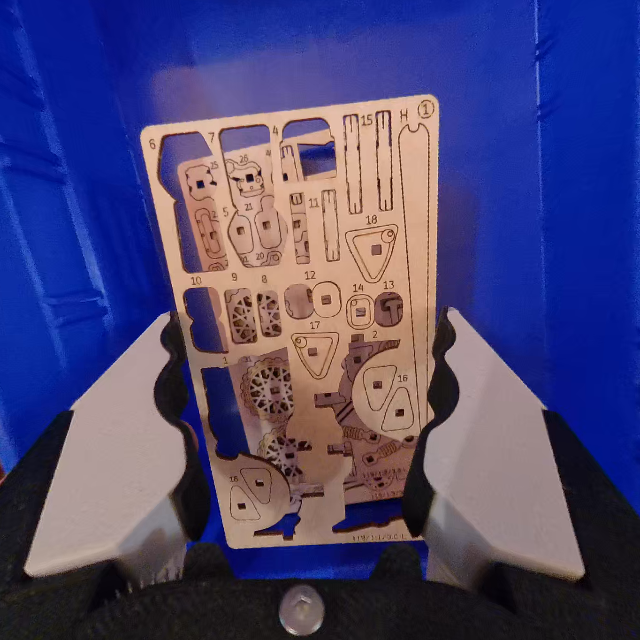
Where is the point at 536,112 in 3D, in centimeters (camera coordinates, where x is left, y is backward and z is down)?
(-9.4, -17.8, -8.9)

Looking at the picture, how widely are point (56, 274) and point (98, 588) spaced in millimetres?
101

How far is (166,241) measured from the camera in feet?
0.438

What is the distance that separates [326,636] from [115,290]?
13.8cm

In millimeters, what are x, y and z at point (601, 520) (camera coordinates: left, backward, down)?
(-49, -65, 35)

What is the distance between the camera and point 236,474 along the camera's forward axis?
15.2 centimetres

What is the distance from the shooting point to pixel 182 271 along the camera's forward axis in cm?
13.5

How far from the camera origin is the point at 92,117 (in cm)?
15.1

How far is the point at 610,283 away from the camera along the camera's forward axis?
15.2 cm

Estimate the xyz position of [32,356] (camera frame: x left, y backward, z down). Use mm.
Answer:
(83, -105, 11)

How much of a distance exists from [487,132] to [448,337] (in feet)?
0.370

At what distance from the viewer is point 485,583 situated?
0.060m

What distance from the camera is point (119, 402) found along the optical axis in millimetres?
87

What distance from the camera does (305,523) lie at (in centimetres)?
15.7

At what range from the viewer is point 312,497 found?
0.154 meters
